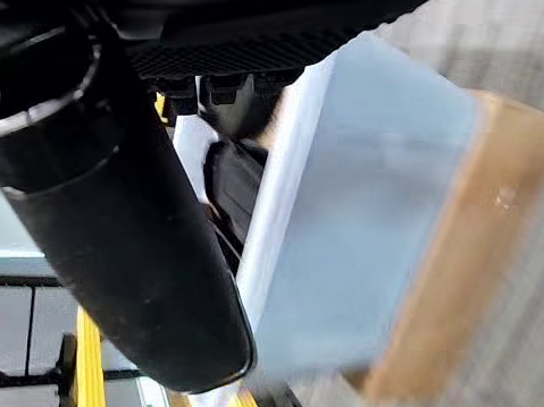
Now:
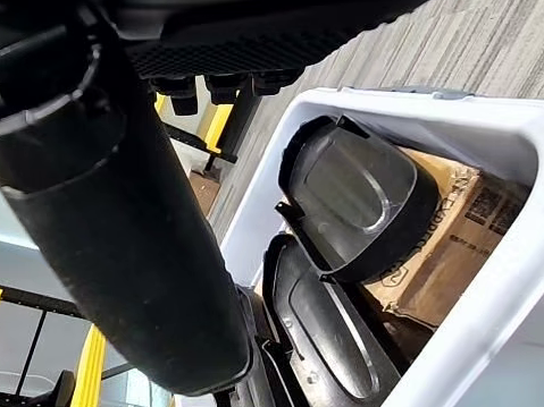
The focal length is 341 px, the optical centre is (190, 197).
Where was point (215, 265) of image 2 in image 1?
on the gripper
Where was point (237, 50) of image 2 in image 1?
on the gripper
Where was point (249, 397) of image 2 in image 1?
hidden
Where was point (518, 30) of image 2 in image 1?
out of view
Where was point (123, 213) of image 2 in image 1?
on the gripper
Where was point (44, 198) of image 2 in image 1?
on the gripper
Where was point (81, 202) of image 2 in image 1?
on the gripper
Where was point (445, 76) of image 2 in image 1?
hidden
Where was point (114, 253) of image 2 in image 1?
on the gripper
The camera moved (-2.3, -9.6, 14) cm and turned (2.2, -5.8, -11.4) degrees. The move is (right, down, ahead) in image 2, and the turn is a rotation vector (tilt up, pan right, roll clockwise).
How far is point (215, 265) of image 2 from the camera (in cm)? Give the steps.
Same point in image 1: it moves with the camera, so can't triangulate
Depth ~ 8.1 cm
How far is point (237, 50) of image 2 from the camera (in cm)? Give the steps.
Same point in image 1: it moves with the camera, so can't triangulate
Depth ~ 6.6 cm
